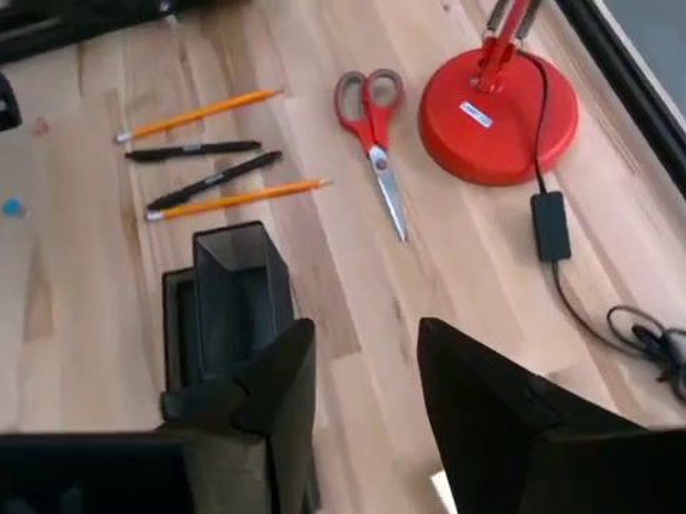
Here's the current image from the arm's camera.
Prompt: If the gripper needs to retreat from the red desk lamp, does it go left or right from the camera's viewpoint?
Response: left

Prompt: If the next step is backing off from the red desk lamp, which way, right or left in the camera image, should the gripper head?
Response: left

